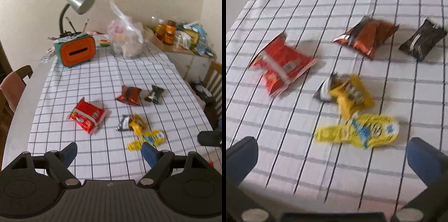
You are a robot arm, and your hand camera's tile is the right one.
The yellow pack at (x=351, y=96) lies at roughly 379 mm from the camera.
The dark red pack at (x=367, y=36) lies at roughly 414 mm from the camera.
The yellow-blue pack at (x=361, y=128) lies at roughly 374 mm from the camera.
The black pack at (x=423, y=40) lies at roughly 401 mm from the camera.
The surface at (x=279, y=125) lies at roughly 422 mm from the camera.
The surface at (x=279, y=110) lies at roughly 437 mm from the camera.
